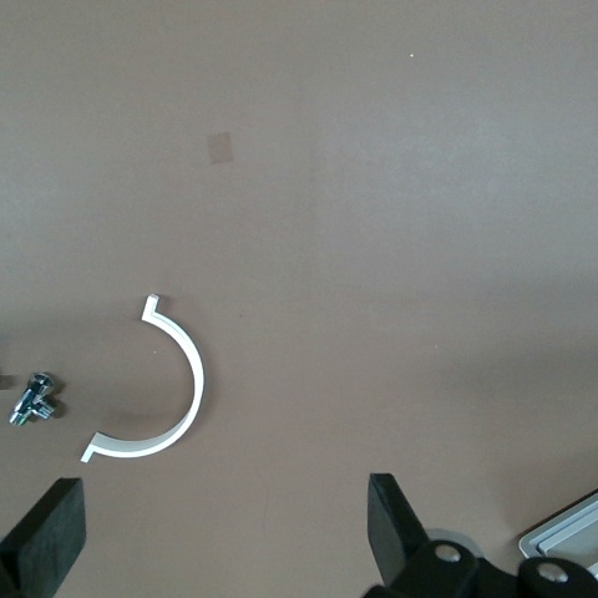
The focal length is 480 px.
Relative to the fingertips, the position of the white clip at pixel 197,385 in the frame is higher.
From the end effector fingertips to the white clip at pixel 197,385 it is 36.1cm.
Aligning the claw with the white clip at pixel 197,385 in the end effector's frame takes 5.7cm to the left and 5.6cm down.
